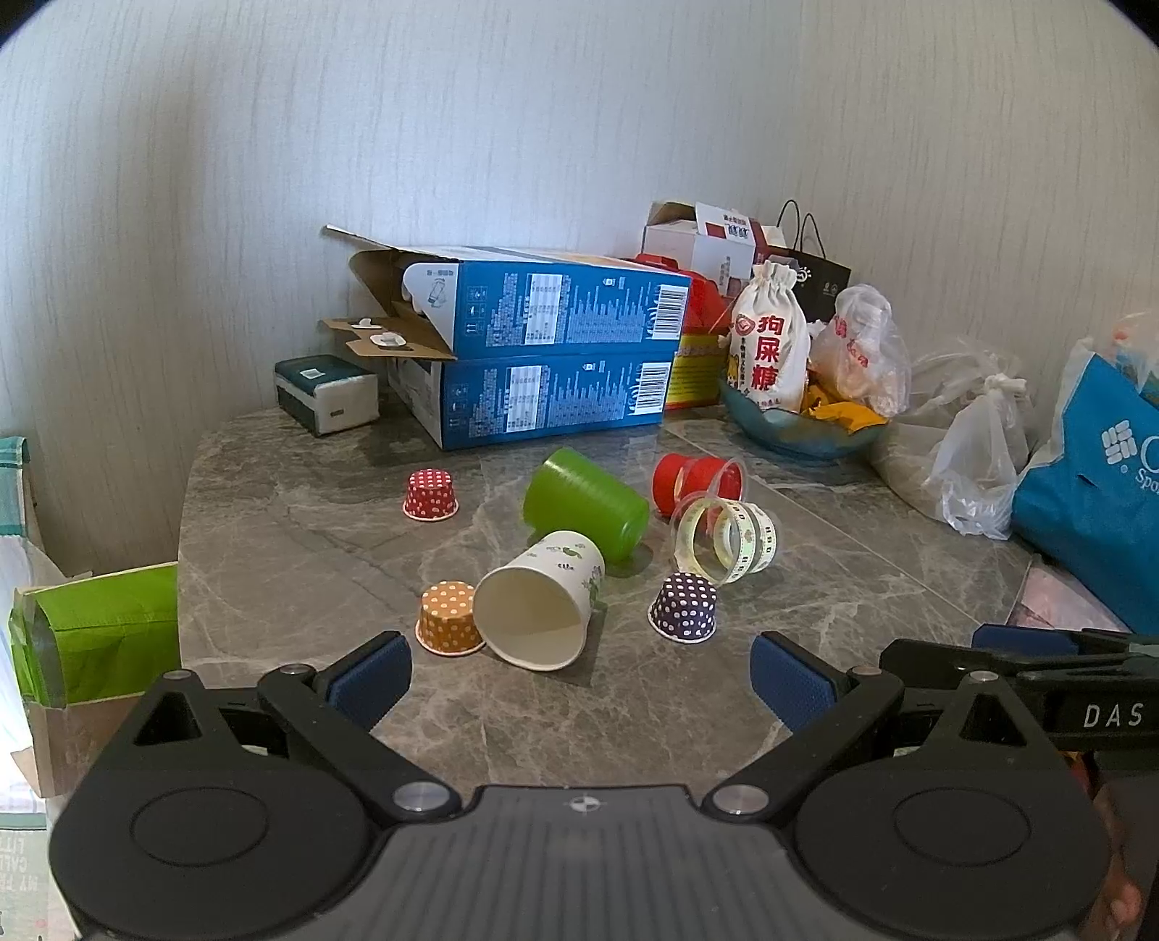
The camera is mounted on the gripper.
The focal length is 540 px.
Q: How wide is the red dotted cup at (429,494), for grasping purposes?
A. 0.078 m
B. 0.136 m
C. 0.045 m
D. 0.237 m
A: C
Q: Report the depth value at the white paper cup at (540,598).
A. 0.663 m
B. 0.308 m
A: B
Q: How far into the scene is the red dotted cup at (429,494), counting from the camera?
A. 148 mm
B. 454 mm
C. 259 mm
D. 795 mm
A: B
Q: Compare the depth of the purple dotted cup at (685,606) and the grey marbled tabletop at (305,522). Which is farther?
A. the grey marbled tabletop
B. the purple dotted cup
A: A
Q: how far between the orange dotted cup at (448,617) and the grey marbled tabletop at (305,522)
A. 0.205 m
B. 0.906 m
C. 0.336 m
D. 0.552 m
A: A
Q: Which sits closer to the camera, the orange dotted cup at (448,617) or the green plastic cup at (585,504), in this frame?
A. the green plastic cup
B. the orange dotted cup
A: B
